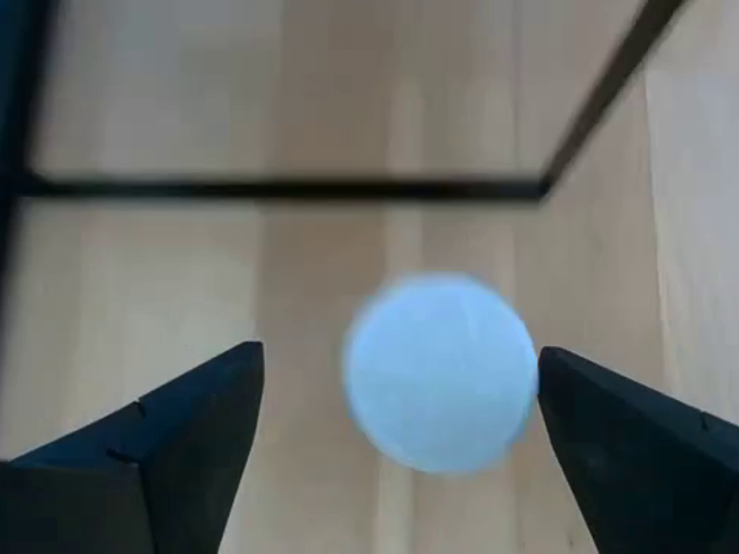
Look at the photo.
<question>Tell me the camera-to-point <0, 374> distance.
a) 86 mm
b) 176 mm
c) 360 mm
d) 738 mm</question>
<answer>b</answer>
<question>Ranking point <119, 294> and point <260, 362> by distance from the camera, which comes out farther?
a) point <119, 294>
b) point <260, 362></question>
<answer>a</answer>
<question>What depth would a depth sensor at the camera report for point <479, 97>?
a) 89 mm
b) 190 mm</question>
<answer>b</answer>
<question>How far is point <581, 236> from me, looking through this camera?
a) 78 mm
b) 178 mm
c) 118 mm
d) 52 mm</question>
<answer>b</answer>
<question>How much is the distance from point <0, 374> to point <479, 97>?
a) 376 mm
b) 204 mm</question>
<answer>b</answer>
